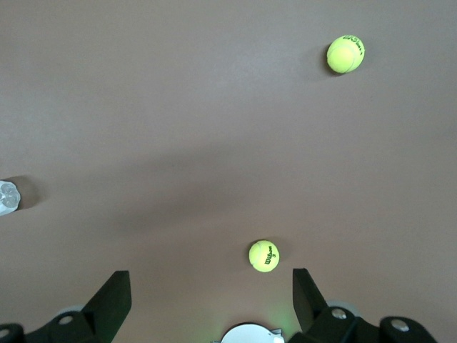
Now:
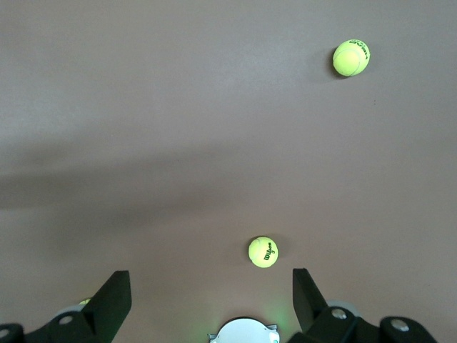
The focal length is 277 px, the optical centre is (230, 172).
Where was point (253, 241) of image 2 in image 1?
[253, 245]
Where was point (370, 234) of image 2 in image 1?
[372, 233]
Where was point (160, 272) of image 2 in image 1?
[159, 280]
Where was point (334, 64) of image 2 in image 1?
[328, 61]
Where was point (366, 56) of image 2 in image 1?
[361, 52]
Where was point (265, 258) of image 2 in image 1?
[266, 262]
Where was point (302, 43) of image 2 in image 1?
[295, 42]
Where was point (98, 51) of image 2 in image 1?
[86, 57]
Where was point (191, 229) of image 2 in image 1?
[189, 236]
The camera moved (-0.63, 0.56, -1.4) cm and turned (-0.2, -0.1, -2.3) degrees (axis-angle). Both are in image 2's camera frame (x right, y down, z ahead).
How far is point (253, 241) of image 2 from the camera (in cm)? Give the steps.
Same point in image 1: (253, 245)
Lens distortion: small
Without the rotation = (253, 245) rotated by (0.2, 0.1, 2.3) degrees = (251, 245)
Disparity in y = 245 - 241 = 4 px, too small to triangulate
Estimated depth ≈ 65.8 cm
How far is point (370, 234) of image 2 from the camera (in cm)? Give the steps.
Same point in image 1: (372, 233)
Lens distortion: small
Without the rotation = (372, 233) rotated by (0.2, 0.1, 2.3) degrees = (370, 238)
Disparity in y = 238 - 234 = 4 px, too small to triangulate
Estimated depth ≈ 67.3 cm
